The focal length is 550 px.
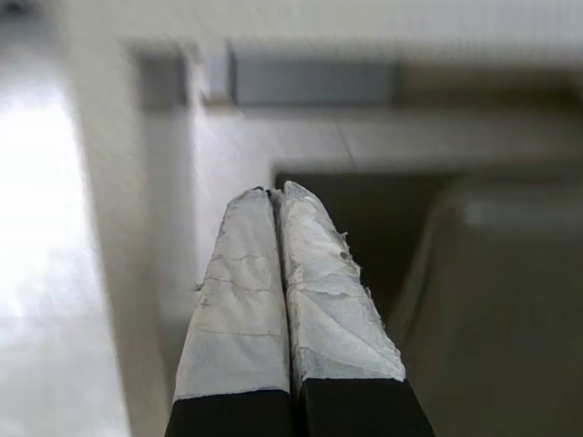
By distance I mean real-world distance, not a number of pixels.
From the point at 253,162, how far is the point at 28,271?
833 mm

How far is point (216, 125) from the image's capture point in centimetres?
207.1

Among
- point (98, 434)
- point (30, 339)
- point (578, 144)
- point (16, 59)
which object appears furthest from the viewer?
point (16, 59)

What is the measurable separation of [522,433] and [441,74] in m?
2.135

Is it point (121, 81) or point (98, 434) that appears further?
point (98, 434)

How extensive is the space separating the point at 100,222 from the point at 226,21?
154mm

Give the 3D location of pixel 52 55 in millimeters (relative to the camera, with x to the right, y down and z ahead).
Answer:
(-1152, -786, 2536)

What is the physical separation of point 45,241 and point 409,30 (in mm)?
1364

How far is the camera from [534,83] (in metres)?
2.366

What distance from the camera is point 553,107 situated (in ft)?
7.667

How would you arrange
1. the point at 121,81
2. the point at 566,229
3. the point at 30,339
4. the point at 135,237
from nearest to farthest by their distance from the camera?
the point at 566,229, the point at 121,81, the point at 135,237, the point at 30,339

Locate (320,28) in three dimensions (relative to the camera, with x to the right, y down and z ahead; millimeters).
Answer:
(14, -99, 292)

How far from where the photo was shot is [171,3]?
277mm

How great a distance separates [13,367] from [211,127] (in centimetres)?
120.9

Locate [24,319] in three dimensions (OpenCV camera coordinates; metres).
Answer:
(-0.616, 0.234, 1.192)

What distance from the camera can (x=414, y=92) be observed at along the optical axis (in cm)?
232.2

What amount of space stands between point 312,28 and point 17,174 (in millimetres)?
1671

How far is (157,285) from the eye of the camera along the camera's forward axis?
1.258 feet

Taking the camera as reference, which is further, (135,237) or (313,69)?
(313,69)

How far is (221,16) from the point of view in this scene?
0.283 metres

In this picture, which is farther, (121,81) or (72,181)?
(72,181)

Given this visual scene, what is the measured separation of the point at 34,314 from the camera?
1210 mm

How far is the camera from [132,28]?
0.280 metres
